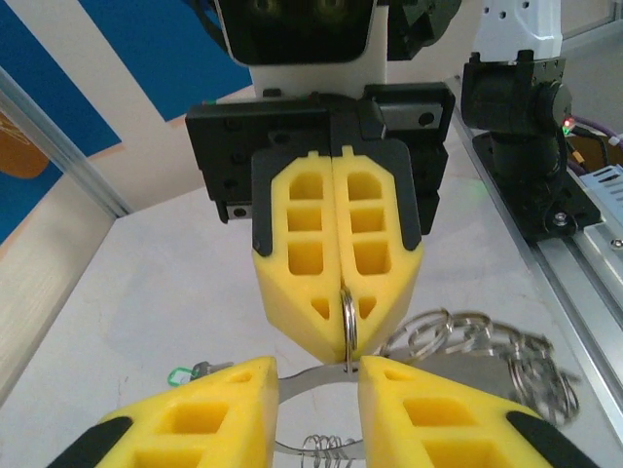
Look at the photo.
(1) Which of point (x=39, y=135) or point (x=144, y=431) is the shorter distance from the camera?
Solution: point (x=144, y=431)
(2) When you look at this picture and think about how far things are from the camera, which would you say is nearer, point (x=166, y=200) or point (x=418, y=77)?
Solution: point (x=418, y=77)
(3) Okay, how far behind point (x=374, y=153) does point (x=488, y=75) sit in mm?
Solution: 228
